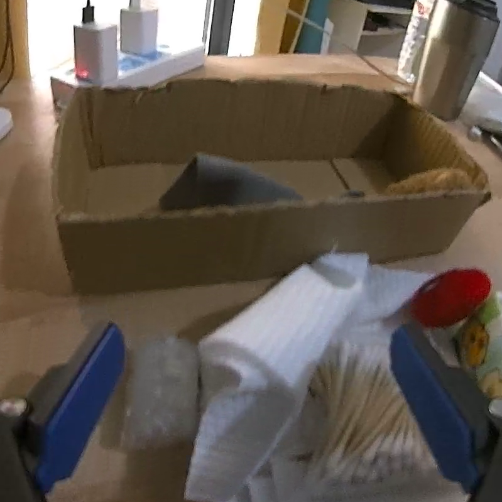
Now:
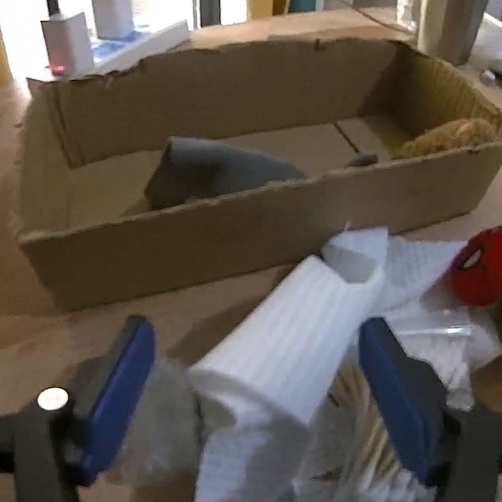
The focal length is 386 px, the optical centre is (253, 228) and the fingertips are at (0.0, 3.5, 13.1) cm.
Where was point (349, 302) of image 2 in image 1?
[334, 302]
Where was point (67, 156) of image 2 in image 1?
[89, 157]
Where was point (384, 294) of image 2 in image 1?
[360, 306]
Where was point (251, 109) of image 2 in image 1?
[258, 139]
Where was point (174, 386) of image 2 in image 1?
[181, 359]
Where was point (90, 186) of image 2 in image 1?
[103, 189]
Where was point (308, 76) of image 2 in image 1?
[312, 116]
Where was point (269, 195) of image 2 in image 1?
[275, 212]
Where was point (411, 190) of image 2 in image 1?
[391, 224]
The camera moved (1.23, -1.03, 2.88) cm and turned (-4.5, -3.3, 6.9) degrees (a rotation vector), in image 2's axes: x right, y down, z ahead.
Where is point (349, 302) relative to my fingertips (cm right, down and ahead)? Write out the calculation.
In image 1: (334, 302)
Lens distortion: small
With the camera's turn undone = (334, 302) rotated by (4.5, 3.3, -6.9) degrees = (363, 260)
Parallax in y = 260 - 302 = -42 px
Pixels from centre = 260 - 228 = 32 px
Depth = (focal length * move down - pixels from centre * move ahead) / parallax = (386 * (-1.03) - 32 * 2.88) / (-42) = (-397.58 - 92.16) / (-42) = -489.74 / (-42) = 11.7 cm
Right of the camera = (x - centre x) * depth / focal length = (349 - 253) * 11.7 / 386 = 2.9 cm
Down from the camera = (y - centre y) * depth / focal length = (302 - 228) * 11.7 / 386 = 2.2 cm
Offset = (right, down, depth) - fingertips = (2.9, 2.2, 11.7) - (0.0, 3.5, 13.1) = (2.9, -1.3, -1.4) cm
Between the fingers? maybe
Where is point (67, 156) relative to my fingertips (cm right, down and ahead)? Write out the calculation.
In image 1: (89, 157)
Lens distortion: too large to triangulate
Depth ~ 23.1 cm
Right of the camera ~ -12.3 cm
Down from the camera ~ -4.8 cm
Offset = (right, down, depth) - fingertips = (-12.3, -4.8, 23.1) - (0.0, 3.5, 13.1) = (-12.3, -8.3, 10.0) cm
Between the fingers? no
